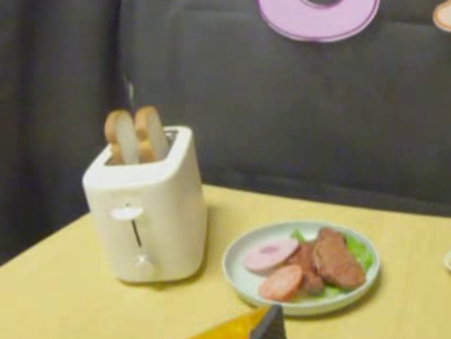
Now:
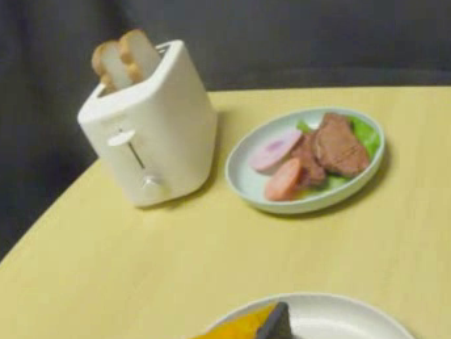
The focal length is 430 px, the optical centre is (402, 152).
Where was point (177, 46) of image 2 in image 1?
[186, 133]
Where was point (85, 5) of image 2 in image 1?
[92, 63]
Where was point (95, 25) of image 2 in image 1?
[96, 86]
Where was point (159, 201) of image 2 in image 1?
[147, 280]
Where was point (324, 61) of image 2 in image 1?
[313, 171]
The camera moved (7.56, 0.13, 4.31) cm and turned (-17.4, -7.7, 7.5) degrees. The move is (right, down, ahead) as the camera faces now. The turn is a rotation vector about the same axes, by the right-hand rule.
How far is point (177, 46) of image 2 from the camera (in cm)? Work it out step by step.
Same point in image 1: (186, 133)
Lens distortion: too large to triangulate
Depth by eye ≈ 55.5 cm
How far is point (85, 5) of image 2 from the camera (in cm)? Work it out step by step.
Same point in image 1: (92, 63)
Lens distortion: too large to triangulate
Depth by eye ≈ 71.1 cm
